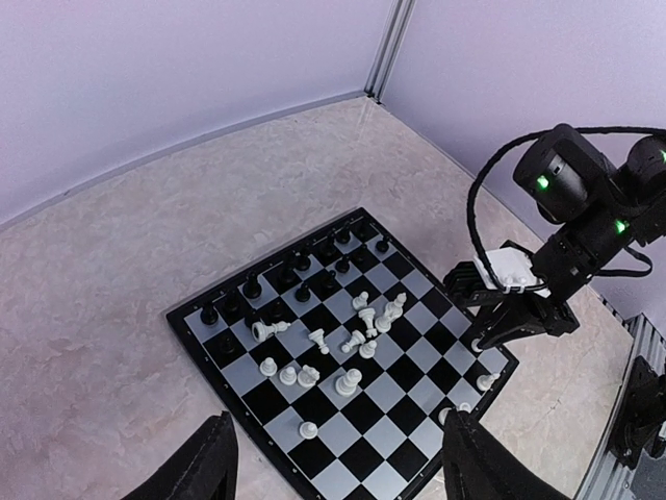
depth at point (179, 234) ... 16 inches
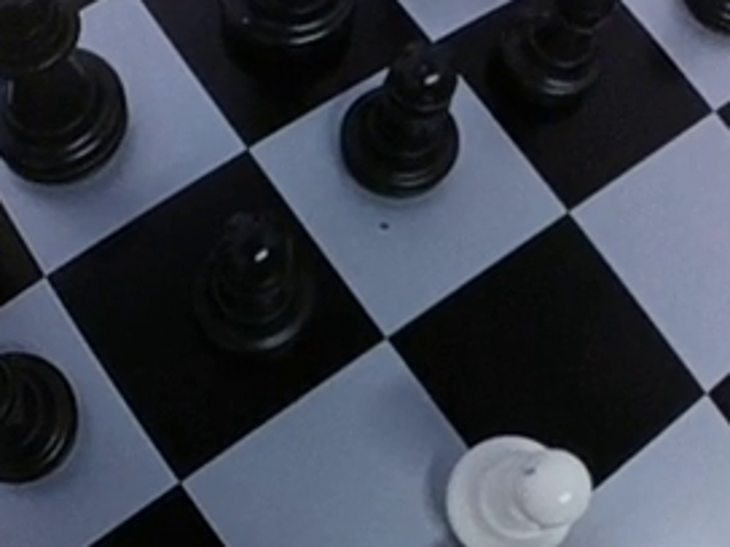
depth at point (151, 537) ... 4 inches
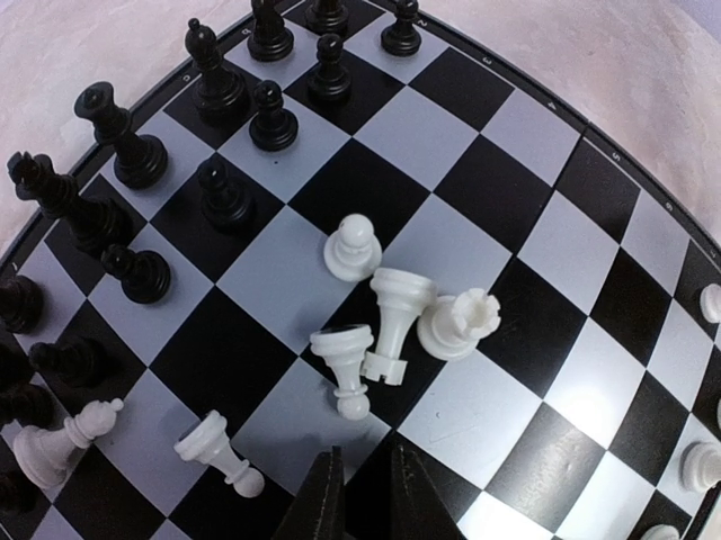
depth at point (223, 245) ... 4 inches
